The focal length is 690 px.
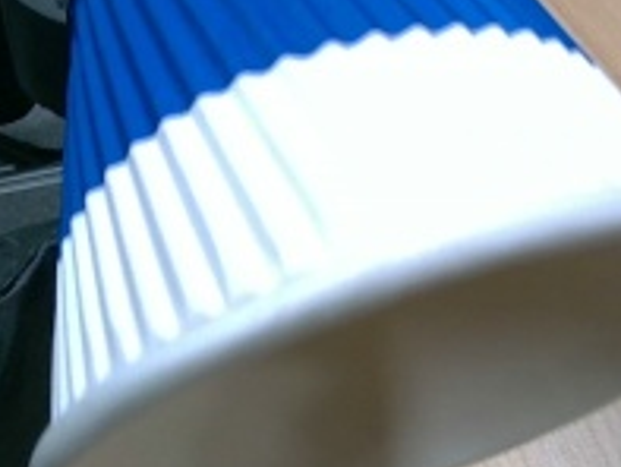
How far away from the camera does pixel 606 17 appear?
350 millimetres

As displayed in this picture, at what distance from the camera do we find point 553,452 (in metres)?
0.19

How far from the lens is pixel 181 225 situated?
5.0 cm

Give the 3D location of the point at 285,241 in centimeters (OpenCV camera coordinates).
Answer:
(-0.2, 0.0, 4.5)

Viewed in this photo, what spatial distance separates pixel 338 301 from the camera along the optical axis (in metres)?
0.04

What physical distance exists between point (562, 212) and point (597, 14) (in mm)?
360

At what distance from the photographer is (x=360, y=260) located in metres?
0.04

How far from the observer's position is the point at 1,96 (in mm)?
342

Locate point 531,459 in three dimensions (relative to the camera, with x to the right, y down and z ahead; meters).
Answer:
(0.063, 0.064, 0.194)

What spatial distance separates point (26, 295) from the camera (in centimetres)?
7.0

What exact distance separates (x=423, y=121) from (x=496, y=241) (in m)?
0.01

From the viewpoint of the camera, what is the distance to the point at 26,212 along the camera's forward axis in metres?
1.28
